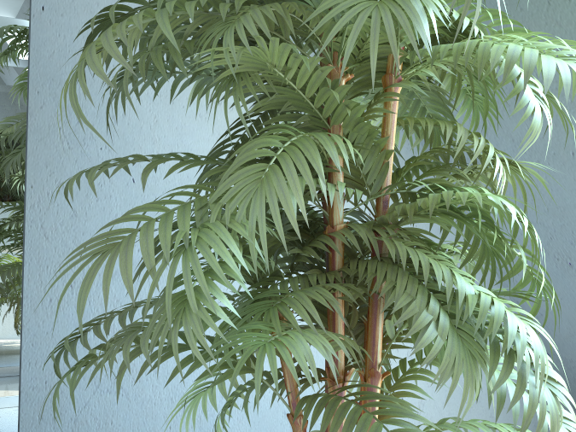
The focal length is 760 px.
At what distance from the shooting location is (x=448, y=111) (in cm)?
148

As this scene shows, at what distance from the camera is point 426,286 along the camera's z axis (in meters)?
1.12

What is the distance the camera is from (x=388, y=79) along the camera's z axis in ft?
4.13

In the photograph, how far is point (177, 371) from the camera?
1204 millimetres

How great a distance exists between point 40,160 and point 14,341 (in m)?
0.49

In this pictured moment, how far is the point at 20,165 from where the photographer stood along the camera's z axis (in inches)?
82.1

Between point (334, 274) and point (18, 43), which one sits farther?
point (18, 43)

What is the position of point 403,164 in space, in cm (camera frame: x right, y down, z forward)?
(40, -18, 262)

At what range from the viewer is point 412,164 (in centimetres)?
134

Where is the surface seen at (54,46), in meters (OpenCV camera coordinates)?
(-0.64, -0.47, 2.11)

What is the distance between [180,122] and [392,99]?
1149 millimetres

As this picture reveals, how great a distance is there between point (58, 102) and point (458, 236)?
127 centimetres

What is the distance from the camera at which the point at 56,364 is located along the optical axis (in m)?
1.33

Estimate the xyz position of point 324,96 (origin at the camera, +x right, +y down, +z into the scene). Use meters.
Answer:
(0.06, -0.18, 1.16)

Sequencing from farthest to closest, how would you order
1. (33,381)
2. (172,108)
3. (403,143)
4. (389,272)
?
(172,108) → (33,381) → (403,143) → (389,272)

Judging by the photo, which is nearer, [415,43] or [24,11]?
[415,43]

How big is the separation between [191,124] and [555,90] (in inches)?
41.4

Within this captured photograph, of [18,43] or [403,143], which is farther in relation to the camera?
[18,43]

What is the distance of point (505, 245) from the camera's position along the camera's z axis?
1193 millimetres

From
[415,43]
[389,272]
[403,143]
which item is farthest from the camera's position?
[403,143]

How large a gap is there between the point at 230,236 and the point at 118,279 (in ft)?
4.20

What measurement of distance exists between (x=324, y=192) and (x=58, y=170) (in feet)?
4.15

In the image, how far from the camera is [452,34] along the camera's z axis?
134cm
